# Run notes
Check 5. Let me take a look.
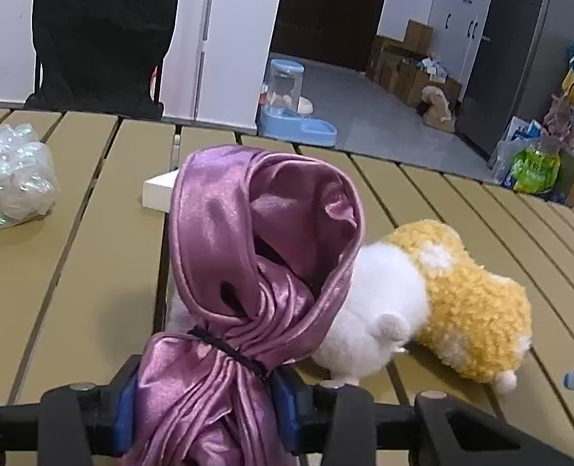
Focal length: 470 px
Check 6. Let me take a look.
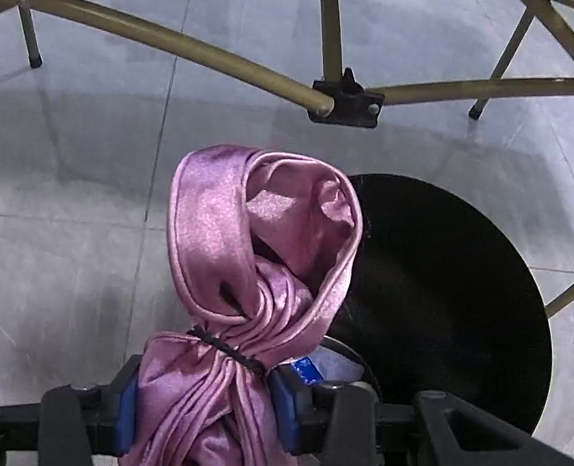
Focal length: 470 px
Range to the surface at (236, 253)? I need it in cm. about 12.2 cm
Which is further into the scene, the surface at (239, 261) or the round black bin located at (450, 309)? the round black bin located at (450, 309)
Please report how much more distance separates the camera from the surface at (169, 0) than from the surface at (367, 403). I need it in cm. about 78.7 cm
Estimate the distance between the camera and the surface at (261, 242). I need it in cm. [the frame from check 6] about 13.8 cm
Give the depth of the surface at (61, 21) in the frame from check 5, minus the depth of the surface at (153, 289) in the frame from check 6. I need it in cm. 42.5 cm
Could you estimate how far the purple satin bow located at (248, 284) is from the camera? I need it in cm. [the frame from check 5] about 12.3 cm
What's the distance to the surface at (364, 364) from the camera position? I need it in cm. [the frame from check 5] about 20.4 cm
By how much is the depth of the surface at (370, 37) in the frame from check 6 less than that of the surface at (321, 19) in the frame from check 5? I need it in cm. 272.1 cm
